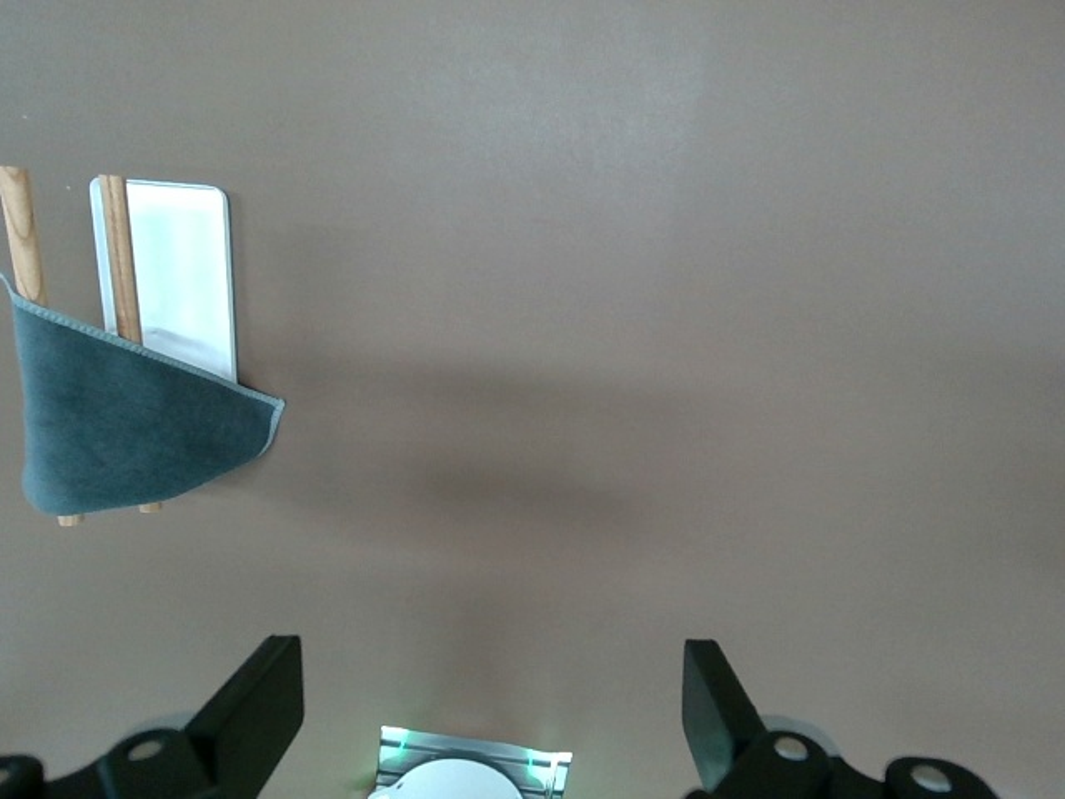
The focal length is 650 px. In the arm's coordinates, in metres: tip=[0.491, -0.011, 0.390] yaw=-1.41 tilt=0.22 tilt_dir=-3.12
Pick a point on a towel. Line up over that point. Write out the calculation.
Towel: at (122, 418)
Going straight down, the gripper lands at: (538, 341)
Error right in the picture ≈ -0.287 m
Error up in the picture ≈ -0.026 m
Picture right, in the arm's axes = (cos(yaw), sin(yaw)) = (cos(-1.41), sin(-1.41)) = (0.160, -0.987)
Picture up, in the arm's axes = (-sin(yaw), cos(yaw)) = (0.987, 0.160)
Move = error right × picture right + error up × picture up = -0.287 × (0.160, -0.987) + (-0.026) × (0.987, 0.160) = (-0.072, 0.279) m
New position = tip + move = (0.491, -0.011) + (-0.072, 0.279) = (0.419, 0.268) m
Length of the move = √((-0.072)² + 0.279²) = 0.288 m
Already lined up (within 0.02 m)? 0.288 ≥ 0.02, so no
